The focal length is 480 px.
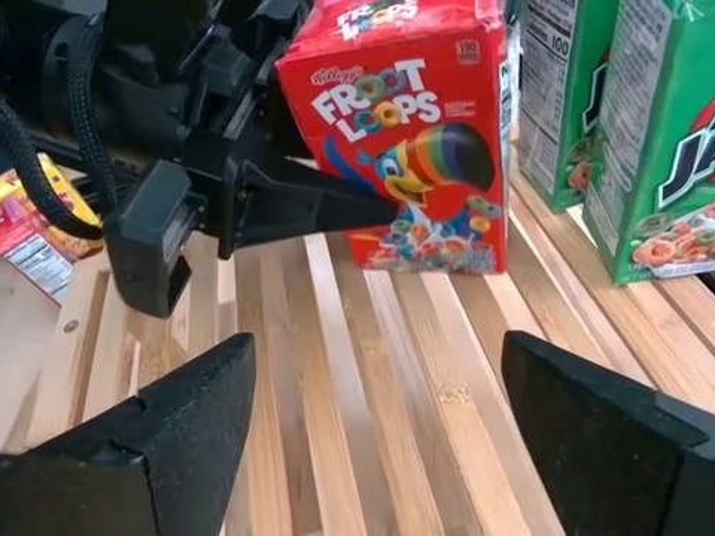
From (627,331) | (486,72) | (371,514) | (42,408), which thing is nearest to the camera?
(486,72)

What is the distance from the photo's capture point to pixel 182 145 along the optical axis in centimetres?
19.1

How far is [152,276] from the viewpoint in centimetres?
16.5

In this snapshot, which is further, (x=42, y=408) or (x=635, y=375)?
(x=42, y=408)

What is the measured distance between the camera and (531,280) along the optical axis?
0.228m

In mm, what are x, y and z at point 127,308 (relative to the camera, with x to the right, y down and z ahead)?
(-133, 24, 271)

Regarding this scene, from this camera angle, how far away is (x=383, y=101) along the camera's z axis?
0.175 m

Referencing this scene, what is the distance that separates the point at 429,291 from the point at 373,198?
0.057 m

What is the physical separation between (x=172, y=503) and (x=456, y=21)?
14.7cm

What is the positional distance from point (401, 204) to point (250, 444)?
0.122 m

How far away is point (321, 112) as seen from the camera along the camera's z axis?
184 millimetres

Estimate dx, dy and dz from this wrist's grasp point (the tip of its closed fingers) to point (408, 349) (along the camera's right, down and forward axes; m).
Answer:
(0.017, 0.018, 0.109)

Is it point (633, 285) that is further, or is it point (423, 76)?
point (633, 285)

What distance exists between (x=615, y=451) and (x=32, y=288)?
66.0cm

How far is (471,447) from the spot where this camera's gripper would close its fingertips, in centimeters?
9.8

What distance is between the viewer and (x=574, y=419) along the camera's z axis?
0.080m

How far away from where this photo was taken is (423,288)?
23.9 centimetres

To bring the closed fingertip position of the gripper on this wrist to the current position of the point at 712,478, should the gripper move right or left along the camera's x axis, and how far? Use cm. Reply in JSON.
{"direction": "right", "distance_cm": 3.4}

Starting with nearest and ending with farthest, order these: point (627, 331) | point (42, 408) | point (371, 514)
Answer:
point (371, 514) → point (627, 331) → point (42, 408)

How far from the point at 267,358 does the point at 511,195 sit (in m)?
0.157

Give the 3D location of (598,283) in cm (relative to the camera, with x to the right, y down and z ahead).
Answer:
(10.8, 0.7, 22.0)

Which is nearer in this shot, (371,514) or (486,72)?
(486,72)

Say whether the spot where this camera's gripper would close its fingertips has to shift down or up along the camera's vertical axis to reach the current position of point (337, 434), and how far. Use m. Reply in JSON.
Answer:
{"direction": "down", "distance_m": 0.050}

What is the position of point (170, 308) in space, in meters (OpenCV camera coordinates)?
(-0.073, 0.016, 0.184)

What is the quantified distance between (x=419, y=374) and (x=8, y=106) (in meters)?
0.198

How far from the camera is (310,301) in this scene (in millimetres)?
247

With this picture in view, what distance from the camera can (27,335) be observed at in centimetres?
51.5
